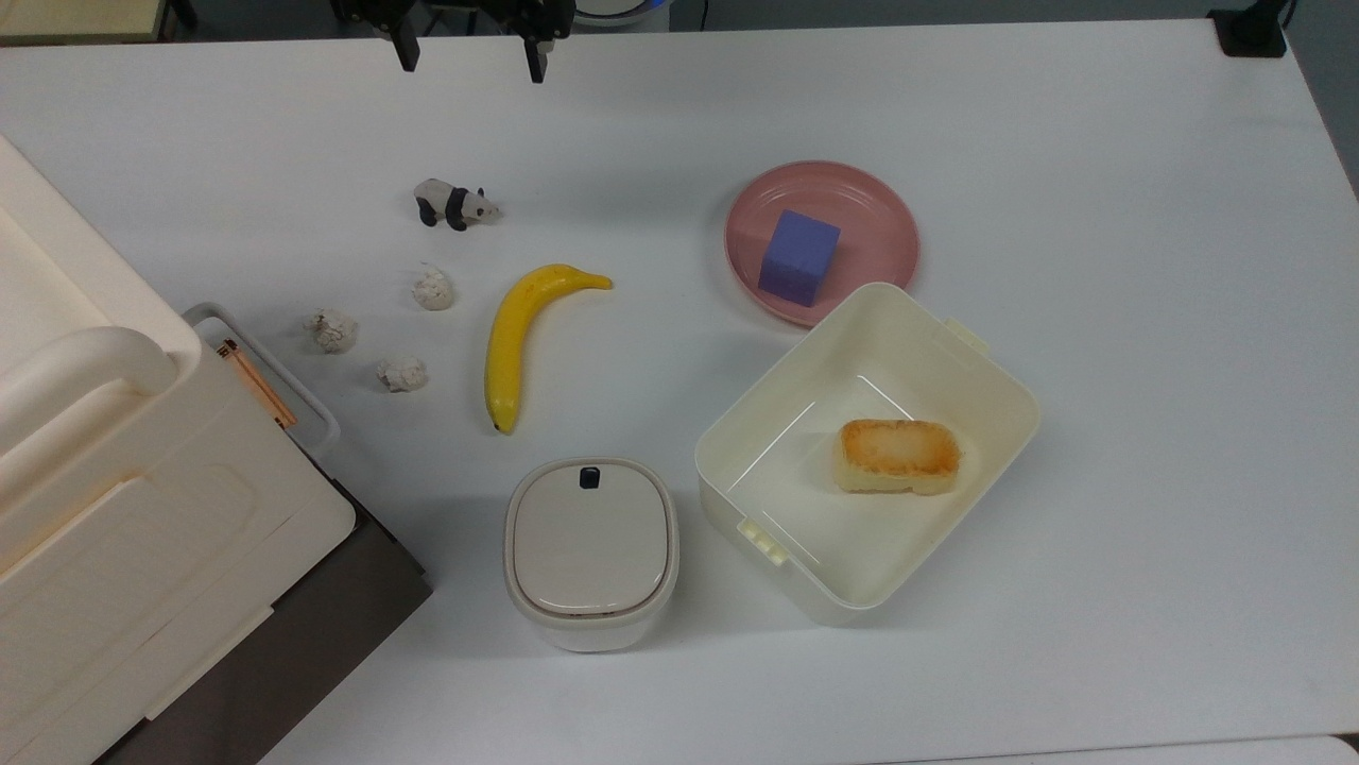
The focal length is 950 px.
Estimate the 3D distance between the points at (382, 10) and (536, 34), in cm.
10.5
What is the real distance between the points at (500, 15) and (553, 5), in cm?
3.5
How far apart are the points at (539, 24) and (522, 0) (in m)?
0.019
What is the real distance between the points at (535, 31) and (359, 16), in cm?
11.8
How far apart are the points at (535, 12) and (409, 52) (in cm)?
9.9
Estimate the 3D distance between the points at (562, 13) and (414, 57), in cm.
12.1
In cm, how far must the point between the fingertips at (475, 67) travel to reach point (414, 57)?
4.2
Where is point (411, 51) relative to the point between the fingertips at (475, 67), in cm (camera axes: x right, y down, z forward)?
-4.2, -0.8, -1.0
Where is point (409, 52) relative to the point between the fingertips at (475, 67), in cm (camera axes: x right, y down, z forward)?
-4.3, -0.6, -1.2
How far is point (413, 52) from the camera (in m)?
0.664
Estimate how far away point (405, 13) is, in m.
0.608
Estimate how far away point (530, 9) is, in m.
0.621
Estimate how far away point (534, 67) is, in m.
0.643
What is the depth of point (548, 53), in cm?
64.3
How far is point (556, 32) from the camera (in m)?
0.610
